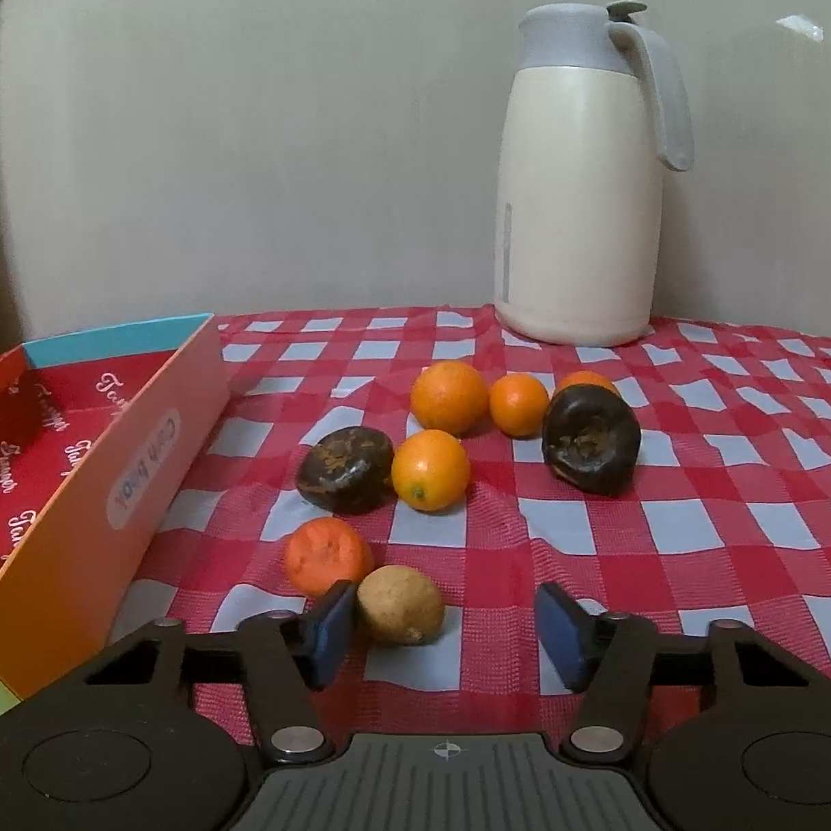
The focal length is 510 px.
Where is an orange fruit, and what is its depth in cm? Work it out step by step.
Location: (431, 470)
Edges: (393, 486), (467, 454)
Size in the image = sqrt((467 - 393)^2 + (486 - 454)^2) = 81 px
Actual size ≈ 3.2 cm
Depth = focal length * actual size / size in the image = 510 * 3.2 / 81 = 20.1 cm
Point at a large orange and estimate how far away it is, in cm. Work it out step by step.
Location: (517, 396)
Edges: (519, 373), (519, 437)
Size in the image = 437 - 373 = 64 px
Actual size ≈ 3.2 cm
Depth = focal length * actual size / size in the image = 510 * 3.2 / 64 = 25.5 cm
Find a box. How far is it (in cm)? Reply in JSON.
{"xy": [59, 457], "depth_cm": 24.2}
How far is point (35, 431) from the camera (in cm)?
26.7
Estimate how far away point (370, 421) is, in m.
0.266
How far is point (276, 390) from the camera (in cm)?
30.6
